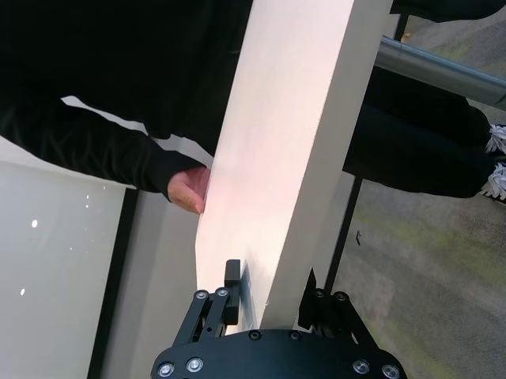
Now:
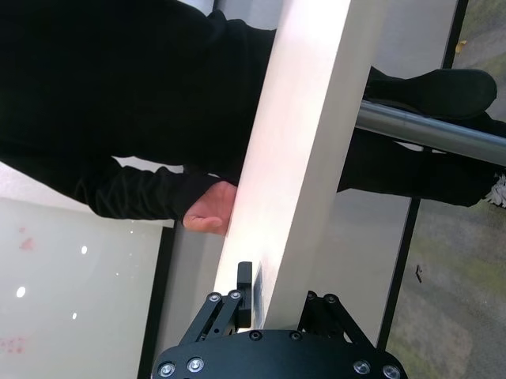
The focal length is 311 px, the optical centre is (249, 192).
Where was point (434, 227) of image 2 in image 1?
[373, 196]
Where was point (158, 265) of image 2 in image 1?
[120, 225]
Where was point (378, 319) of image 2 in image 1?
[322, 279]
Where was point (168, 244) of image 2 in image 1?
[130, 205]
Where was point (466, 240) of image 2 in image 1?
[397, 206]
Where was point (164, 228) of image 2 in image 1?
[127, 189]
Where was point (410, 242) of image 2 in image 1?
[353, 211]
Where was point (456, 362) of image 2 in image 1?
[381, 307]
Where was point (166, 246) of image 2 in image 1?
[128, 207]
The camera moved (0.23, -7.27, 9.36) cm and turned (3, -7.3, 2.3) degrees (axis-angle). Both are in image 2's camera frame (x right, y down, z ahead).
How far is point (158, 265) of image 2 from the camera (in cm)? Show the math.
Same point in image 1: (120, 225)
Lens distortion: small
With the camera's turn undone = (120, 225) rotated by (-3, 7.3, -2.3) degrees = (165, 244)
Shift in y = 244 - 265 = -21 px
Pixels from centre = 244 - 192 = 52 px
Depth = (focal length * move down - pixels from centre * move ahead) / shift = (311 * (-7.27) - 52 * 9.36) / (-21) = (-2260.97 - 486.72) / (-21) = -2747.69 / (-21) = 130.8 cm
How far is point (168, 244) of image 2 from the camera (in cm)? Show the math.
Same point in image 1: (130, 205)
Lens distortion: small
With the camera's turn undone = (130, 205) rotated by (-3, 7.3, -2.3) degrees = (174, 224)
Shift in y = 224 - 244 = -20 px
Pixels from centre = 224 - 192 = 32 px
Depth = (focal length * move down - pixels from centre * move ahead) / shift = (311 * (-7.27) - 32 * 9.36) / (-20) = (-2260.97 - 299.52) / (-20) = -2560.49 / (-20) = 128.0 cm
